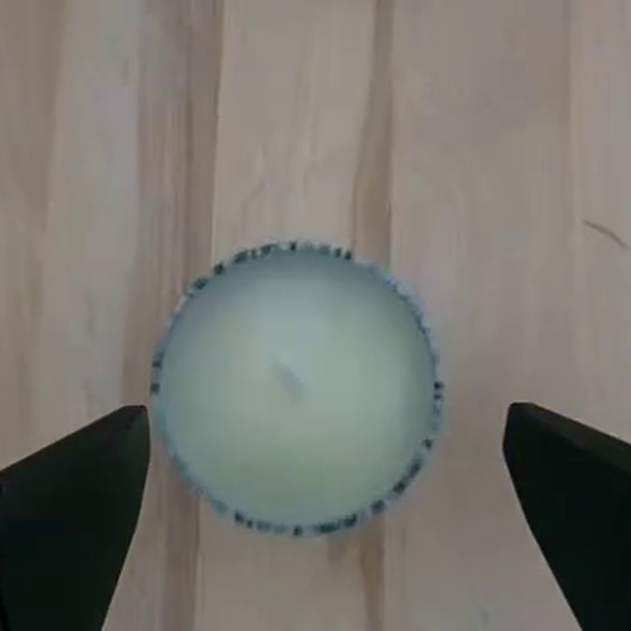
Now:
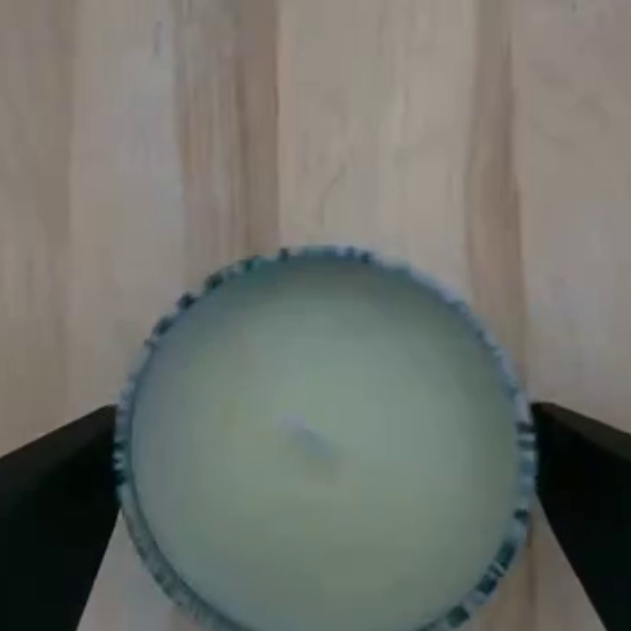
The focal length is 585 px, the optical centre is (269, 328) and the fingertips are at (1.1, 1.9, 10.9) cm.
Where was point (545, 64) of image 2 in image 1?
[418, 112]
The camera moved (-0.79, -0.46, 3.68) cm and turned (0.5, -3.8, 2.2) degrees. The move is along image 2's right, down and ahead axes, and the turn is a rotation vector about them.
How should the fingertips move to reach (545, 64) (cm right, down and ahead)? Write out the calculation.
Same point in image 1: (418, 112)
Lens distortion: small
With the camera's turn undone = (418, 112) rotated by (-0.5, 3.8, -2.2) degrees = (451, 107)
Shift in x = 451 − 545 = -94 px
Pixels from centre = 451 − 269 = 182 px
Depth = (focal length × move right − pixels from centre × move ahead) ÷ shift = (585 × (-0.79) − 182 × 3.68) ÷ (-94) = (-462.15 − 669.76) ÷ (-94) = -1131.91 ÷ (-94) = 12.0 cm
Right of the camera = (x − centre x) × depth ÷ focal length = (545 − 269) × 12.0 ÷ 585 = 5.7 cm
Down from the camera = (y − centre y) × depth ÷ focal length = (64 − 328) × 12.0 ÷ 585 = -5.4 cm
Offset = (right, down, depth) − fingertips = (5.7, -5.4, 12.0) − (1.1, 1.9, 10.9) = (4.6, -7.3, 1.1) cm
Between the fingers? no
